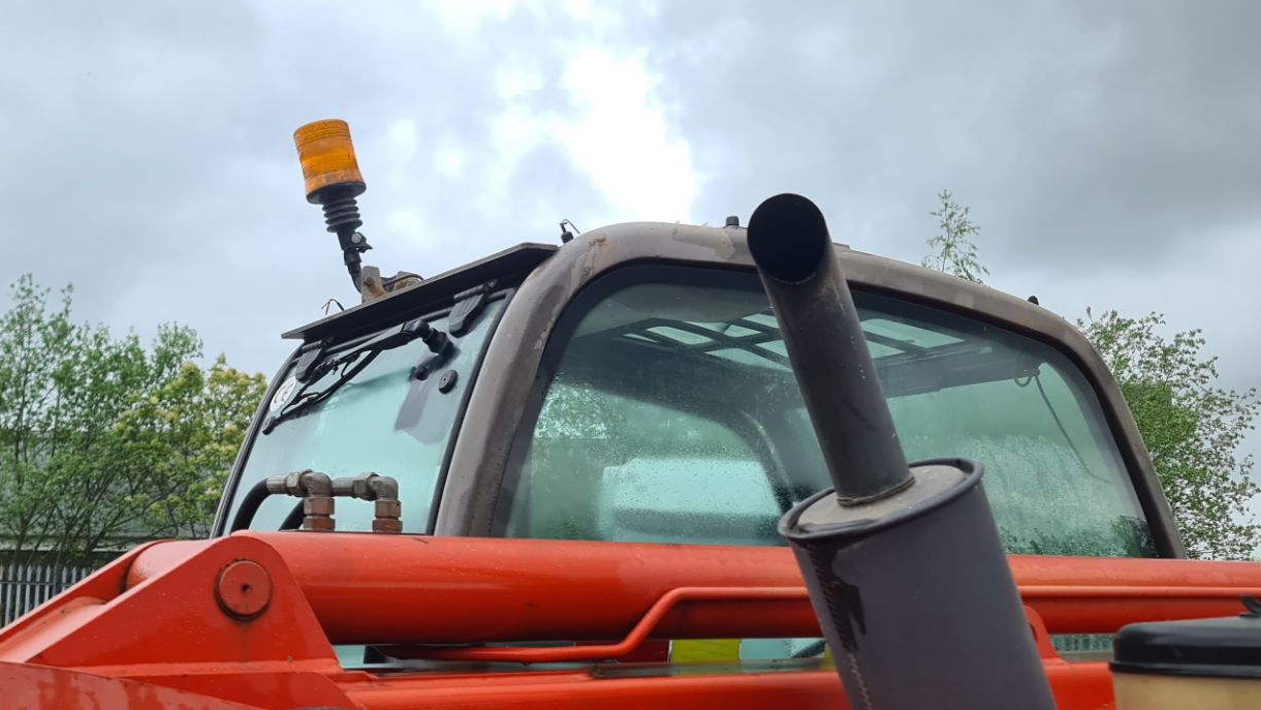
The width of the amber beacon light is 0.1 m.
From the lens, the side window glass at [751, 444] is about 2.9 m away.
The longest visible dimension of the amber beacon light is 0.3 m.
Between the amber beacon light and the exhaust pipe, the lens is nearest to the exhaust pipe.
